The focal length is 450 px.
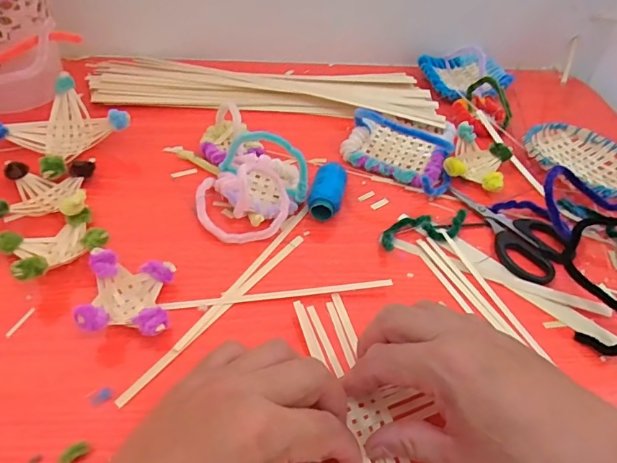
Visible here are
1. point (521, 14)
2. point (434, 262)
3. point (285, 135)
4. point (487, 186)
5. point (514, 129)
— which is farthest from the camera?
point (521, 14)

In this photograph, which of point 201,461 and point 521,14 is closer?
point 201,461

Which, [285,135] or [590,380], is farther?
[285,135]

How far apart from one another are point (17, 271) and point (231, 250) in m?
0.137

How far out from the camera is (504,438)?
7.58 inches

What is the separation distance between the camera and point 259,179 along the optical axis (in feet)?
1.259

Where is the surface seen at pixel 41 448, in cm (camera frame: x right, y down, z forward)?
(-14.3, 11.6, 24.2)

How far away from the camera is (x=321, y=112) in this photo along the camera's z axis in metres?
0.470

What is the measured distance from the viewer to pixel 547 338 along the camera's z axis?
1.033 feet

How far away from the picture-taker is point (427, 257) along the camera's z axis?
13.87 inches

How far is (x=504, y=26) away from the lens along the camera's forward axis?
2.029 ft

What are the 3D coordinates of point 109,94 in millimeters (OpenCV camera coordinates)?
(-197, -135, 450)

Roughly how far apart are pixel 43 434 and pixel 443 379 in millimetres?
215

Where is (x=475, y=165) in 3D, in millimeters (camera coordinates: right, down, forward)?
(159, -63, 431)

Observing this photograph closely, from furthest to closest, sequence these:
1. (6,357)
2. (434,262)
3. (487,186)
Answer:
1. (487,186)
2. (434,262)
3. (6,357)

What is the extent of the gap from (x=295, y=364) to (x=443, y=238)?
18.8cm

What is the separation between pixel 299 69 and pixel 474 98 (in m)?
0.202

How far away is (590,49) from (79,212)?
65.2 cm

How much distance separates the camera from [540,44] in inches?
23.18

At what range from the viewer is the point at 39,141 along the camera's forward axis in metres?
0.391

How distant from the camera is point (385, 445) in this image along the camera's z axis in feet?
0.798

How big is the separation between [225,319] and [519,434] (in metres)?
0.183

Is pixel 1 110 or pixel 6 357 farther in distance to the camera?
pixel 1 110
